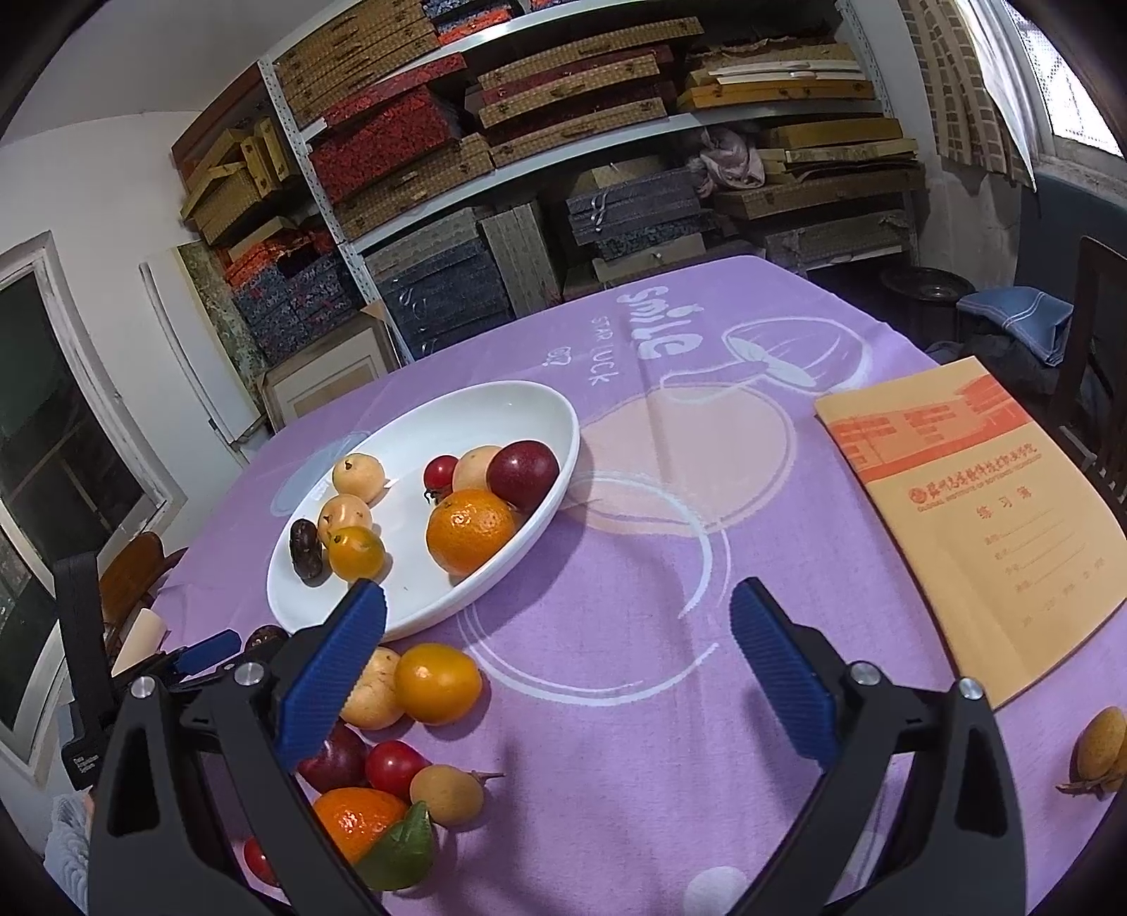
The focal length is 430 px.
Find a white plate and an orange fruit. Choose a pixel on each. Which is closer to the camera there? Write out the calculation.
White plate: at (499, 411), depth ≈ 35.7 cm
Orange fruit: at (471, 526), depth ≈ 21.1 cm
Compare the depths: 21.1 < 35.7
Closer: orange fruit
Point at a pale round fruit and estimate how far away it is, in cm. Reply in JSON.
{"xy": [358, 475], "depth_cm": 32.6}
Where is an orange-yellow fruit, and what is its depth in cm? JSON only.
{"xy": [436, 678], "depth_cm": 15.9}
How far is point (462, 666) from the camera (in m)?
0.166
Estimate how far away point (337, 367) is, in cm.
132.1
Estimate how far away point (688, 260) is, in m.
1.165
